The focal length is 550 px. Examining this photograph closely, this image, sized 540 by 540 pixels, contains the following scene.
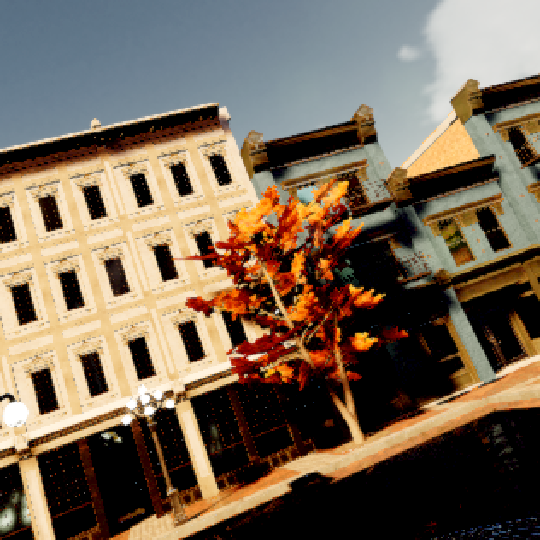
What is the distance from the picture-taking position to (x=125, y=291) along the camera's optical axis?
19.1 meters

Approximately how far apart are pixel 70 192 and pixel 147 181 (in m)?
2.85

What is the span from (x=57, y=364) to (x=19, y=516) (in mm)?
4493

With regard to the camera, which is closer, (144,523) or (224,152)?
(144,523)

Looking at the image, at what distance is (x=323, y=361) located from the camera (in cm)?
1864

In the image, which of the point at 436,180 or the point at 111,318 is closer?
the point at 111,318

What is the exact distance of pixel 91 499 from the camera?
1704 cm

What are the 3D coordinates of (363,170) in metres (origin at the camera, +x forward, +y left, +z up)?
(22.02, -3.70, 4.10)

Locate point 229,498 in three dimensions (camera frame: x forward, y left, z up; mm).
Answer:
(16233, 1206, -6469)

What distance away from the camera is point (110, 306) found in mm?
18871

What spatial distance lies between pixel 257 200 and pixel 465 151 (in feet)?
34.4

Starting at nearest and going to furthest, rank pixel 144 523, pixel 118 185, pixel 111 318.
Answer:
pixel 144 523, pixel 111 318, pixel 118 185

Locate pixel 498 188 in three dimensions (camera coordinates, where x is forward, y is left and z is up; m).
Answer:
(23.34, -9.48, 3.50)

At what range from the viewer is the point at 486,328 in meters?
22.3

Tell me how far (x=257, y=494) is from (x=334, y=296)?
610 centimetres

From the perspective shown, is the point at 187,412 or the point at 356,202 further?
the point at 356,202

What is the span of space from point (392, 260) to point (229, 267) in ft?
23.5

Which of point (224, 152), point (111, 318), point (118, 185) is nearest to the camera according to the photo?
point (111, 318)

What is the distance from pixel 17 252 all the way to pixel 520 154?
68.8ft

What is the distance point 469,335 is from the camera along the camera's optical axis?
20.7m

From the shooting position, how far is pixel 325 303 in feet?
57.3

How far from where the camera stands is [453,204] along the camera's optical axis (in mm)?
22641

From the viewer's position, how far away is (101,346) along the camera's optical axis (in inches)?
726
